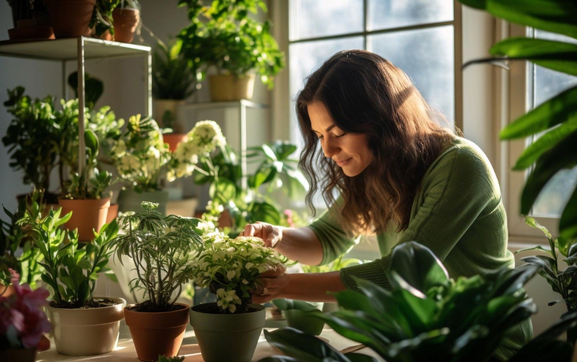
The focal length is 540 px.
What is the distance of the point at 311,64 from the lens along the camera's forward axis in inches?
101

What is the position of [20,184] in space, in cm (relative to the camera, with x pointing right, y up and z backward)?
(-99, -1, -200)

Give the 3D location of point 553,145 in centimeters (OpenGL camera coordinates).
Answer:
(35, 5, -71)

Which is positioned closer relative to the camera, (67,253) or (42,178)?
(67,253)

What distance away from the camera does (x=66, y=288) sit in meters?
1.29

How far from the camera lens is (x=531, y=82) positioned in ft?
6.88

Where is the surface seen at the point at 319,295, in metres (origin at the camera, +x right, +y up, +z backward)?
(0.08, -0.28, -1.30)

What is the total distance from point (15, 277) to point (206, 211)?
4.04 ft

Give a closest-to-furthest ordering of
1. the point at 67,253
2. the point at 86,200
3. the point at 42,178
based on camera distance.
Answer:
the point at 67,253 < the point at 86,200 < the point at 42,178

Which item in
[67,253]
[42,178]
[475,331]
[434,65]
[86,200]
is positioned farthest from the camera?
[434,65]

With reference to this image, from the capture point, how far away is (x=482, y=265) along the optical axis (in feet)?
4.58

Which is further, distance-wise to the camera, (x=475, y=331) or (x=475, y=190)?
(x=475, y=190)

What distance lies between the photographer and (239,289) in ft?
3.83

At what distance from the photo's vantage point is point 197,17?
234 centimetres

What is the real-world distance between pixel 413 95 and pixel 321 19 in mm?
1135

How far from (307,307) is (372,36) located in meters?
1.44

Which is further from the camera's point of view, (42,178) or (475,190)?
(42,178)

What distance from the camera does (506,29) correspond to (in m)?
2.09

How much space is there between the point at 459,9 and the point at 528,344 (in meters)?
1.60

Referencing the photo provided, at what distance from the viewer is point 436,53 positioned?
222 centimetres

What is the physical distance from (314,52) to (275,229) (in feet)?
3.78

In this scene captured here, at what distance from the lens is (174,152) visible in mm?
2002

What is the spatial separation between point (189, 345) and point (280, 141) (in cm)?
134
